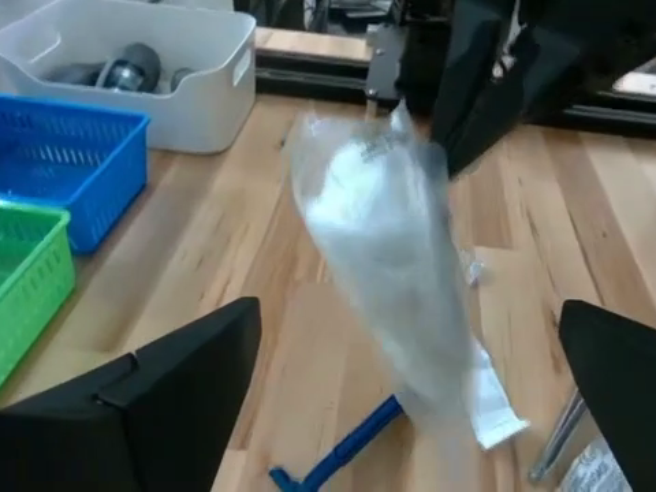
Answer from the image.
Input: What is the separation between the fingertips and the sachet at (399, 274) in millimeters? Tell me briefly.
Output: 20 millimetres from the fingertips.
